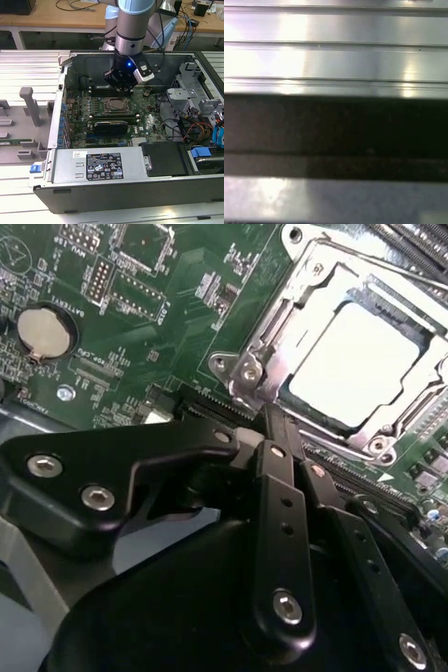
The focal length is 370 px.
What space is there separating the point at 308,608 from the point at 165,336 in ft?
0.404

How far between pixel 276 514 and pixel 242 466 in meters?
0.027

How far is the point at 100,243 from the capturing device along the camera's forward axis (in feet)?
0.451

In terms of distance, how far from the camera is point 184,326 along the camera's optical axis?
15.1cm

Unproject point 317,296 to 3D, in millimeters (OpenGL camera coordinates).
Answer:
(35, 57, -136)

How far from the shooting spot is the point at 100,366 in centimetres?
16.3

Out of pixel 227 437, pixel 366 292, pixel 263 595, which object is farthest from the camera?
pixel 366 292

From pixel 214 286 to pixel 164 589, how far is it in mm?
117

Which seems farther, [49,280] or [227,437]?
[49,280]

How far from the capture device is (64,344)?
0.152 m

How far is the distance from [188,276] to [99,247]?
3.3cm

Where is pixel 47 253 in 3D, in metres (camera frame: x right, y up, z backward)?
(-0.066, 0.072, -0.140)

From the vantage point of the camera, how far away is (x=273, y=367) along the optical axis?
5.95 inches

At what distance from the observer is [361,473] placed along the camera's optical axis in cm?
18.6

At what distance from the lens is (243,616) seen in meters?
0.062

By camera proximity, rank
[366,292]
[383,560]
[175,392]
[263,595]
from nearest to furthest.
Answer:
1. [263,595]
2. [383,560]
3. [366,292]
4. [175,392]

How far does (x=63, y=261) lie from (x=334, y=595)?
0.146m

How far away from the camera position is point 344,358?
14.6 centimetres

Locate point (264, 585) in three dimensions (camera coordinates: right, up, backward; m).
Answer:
(0.007, -0.024, -0.065)

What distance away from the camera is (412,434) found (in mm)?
172

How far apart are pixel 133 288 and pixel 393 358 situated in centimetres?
10.7

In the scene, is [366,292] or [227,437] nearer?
[227,437]

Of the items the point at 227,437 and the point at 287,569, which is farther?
the point at 227,437
